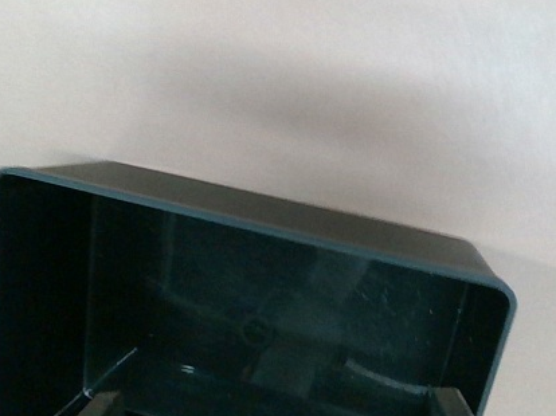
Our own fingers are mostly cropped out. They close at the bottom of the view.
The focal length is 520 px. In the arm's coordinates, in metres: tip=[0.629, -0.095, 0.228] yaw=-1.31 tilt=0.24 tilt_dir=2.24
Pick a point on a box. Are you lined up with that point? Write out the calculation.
Box: at (273, 334)
Spot straight below the gripper: (364, 227)
Gap right in the picture ~ -0.075 m
Gap up in the picture ~ -0.099 m
Picture right, in the arm's axes = (cos(yaw), sin(yaw)) = (cos(-1.31), sin(-1.31)) = (0.258, -0.966)
Picture up, in the arm's axes = (-sin(yaw), cos(yaw)) = (0.966, 0.258)
Move = gap right * picture right + gap up * picture up = -0.075 * (0.258, -0.966) + (-0.099) * (0.966, 0.258) = (-0.115, 0.047) m
Goal = tip + move = (0.629, -0.095) + (-0.115, 0.047) = (0.514, -0.048) m
Length of the move = sqrt((-0.115)**2 + 0.047**2) = 0.124 m
Lined up (within 0.02 m)? 0.124 >= 0.02, so no
